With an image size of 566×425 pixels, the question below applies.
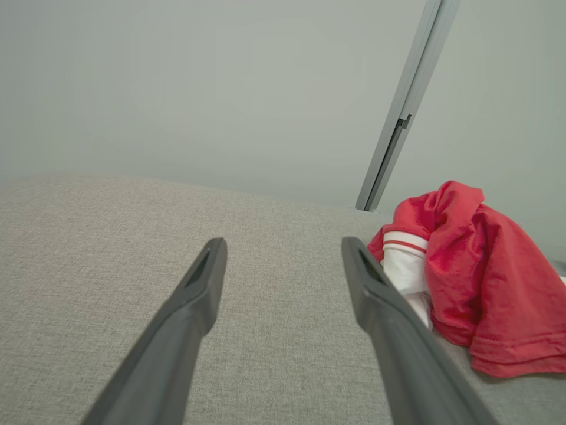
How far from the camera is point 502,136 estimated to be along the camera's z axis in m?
0.71

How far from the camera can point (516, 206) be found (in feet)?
2.65

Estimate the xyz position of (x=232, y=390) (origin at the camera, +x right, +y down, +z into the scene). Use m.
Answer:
(-0.033, 0.116, 0.192)

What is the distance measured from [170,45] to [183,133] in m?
0.19

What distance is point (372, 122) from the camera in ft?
2.26

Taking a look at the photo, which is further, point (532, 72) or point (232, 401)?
point (532, 72)

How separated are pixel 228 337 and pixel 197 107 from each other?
577mm

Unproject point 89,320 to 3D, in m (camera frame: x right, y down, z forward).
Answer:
(-0.141, 0.080, 0.216)

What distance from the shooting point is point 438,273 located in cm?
23.8

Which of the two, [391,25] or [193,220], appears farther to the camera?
[391,25]

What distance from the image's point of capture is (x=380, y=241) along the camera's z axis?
32.8cm

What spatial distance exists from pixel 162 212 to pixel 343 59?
50.6 centimetres

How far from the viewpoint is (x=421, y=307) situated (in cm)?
25.4

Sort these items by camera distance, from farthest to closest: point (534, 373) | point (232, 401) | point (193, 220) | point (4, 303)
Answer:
point (193, 220) > point (534, 373) > point (4, 303) > point (232, 401)

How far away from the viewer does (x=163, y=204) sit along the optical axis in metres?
0.38

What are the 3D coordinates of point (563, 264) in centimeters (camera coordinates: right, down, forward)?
(45.8, 8.6, 45.1)

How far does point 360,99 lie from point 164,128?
46.3cm

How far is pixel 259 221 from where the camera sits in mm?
381

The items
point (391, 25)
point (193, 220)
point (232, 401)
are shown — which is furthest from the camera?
point (391, 25)

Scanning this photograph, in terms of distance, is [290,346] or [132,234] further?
[132,234]

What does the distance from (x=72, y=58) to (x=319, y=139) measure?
1.871 ft

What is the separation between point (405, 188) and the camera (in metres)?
0.79

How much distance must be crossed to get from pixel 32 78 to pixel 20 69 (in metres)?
0.03
